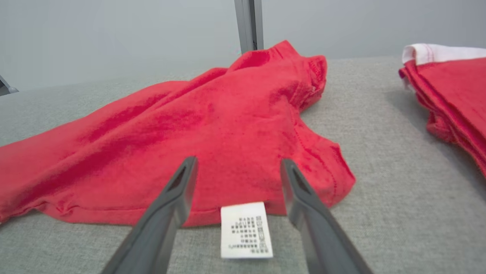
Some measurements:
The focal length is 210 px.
**Question:** open gripper how much for the label @ (246, 230) in metres?
**Answer:** Around 0.026 metres

**Question:** what depth is the label @ (246, 230) at
Give it in metres.
**Answer:** Around 0.114 metres

